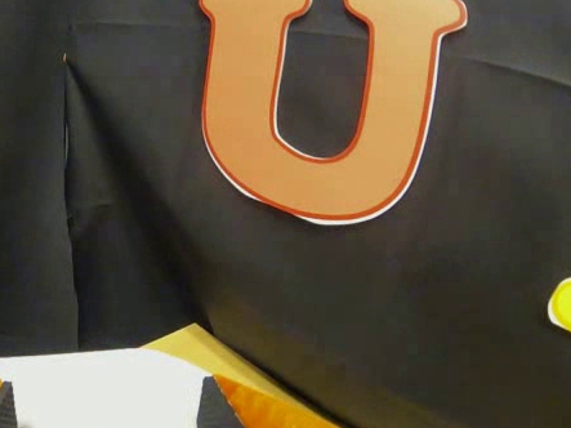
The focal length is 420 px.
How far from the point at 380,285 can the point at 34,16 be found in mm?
650

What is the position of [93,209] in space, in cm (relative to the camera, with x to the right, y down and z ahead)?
(-31.1, -0.9, 61.9)

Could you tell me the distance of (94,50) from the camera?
1.754ft

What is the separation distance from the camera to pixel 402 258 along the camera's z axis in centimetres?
39.5

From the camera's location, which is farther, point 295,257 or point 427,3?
point 295,257

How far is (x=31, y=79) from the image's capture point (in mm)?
537

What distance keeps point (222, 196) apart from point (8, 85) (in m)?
0.410

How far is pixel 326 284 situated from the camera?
44.0cm

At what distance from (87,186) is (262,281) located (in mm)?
354

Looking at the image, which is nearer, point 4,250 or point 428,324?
point 428,324

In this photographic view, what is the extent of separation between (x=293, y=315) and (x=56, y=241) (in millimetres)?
468

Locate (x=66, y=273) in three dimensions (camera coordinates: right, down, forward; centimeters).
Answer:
(-40.7, 13.2, 69.0)

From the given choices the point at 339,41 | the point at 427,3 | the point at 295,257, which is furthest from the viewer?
the point at 295,257

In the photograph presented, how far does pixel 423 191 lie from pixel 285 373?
34.2 cm

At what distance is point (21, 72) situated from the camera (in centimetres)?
52.2

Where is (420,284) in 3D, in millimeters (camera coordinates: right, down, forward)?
(138, 73, 388)

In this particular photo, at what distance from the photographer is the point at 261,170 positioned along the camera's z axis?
1.481 ft

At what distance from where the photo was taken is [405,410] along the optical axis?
16.57 inches

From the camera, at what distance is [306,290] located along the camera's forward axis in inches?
17.89

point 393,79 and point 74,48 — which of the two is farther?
point 74,48

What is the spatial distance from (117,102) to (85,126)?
9.3 cm

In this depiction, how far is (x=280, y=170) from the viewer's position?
17.32 inches

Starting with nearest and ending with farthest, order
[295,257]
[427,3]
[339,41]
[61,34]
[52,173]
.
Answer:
[427,3]
[339,41]
[295,257]
[61,34]
[52,173]
